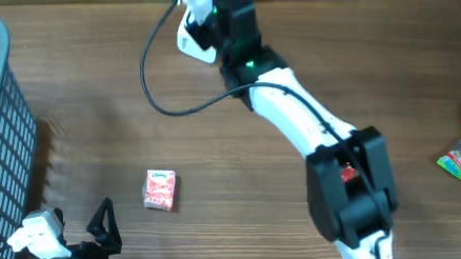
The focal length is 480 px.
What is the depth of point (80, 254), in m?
0.711
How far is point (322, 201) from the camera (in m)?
0.573
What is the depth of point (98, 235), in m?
0.713
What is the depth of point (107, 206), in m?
0.759
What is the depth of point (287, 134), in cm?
65.2
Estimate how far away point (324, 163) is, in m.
0.547
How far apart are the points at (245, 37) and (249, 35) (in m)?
0.007
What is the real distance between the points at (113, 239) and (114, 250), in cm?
2.1
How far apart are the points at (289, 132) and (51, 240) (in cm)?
38.8
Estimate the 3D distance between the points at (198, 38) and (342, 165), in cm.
37.4
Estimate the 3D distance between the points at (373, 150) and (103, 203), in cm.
40.9
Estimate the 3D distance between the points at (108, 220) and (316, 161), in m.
0.357
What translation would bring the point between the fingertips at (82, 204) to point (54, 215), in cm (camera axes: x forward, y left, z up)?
0.3, 4.8, -1.7
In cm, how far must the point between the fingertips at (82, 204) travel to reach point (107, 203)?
5.3
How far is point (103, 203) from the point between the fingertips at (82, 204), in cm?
5.6
